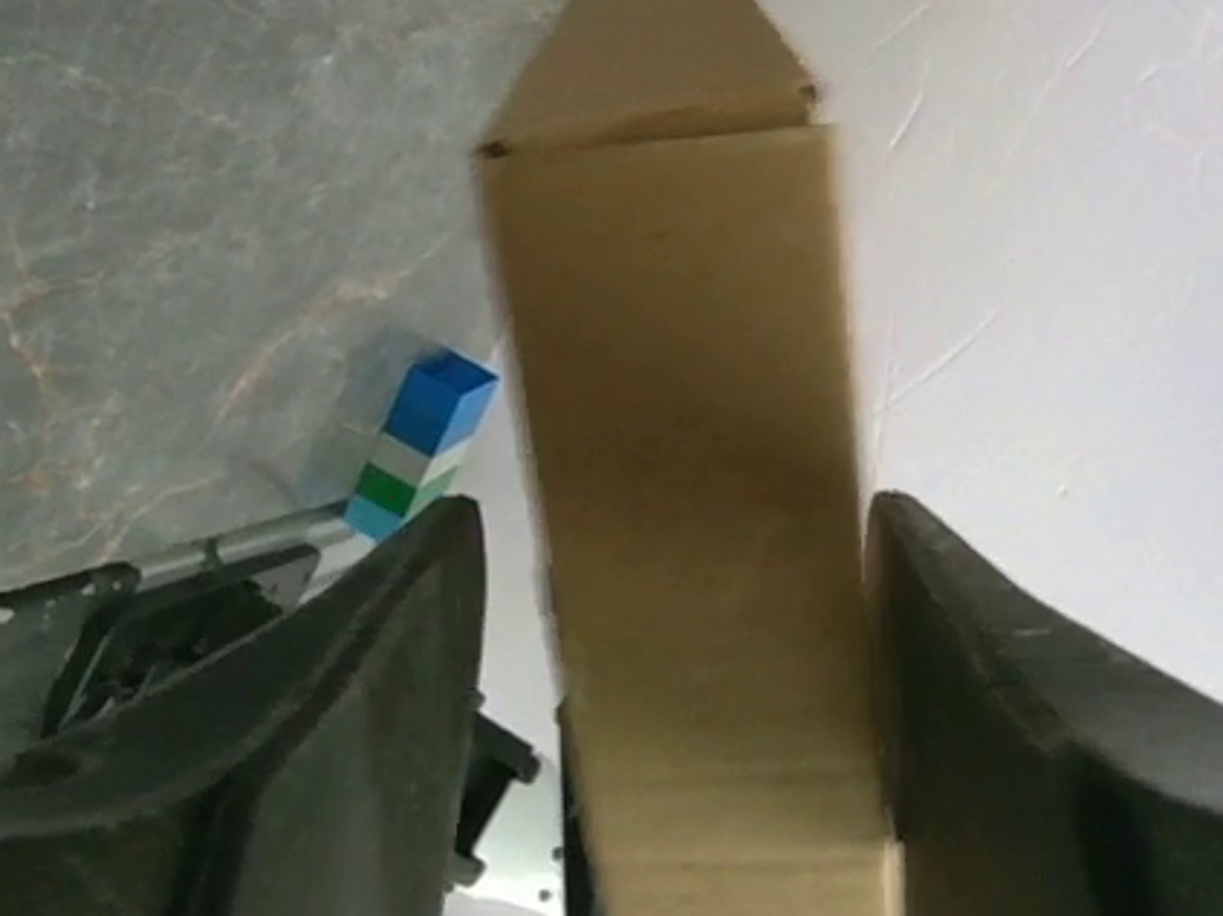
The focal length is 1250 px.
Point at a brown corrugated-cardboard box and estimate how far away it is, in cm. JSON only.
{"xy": [660, 157], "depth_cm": 10.4}
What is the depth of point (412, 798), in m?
0.105
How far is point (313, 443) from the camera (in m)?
0.578
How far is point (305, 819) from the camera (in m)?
0.077
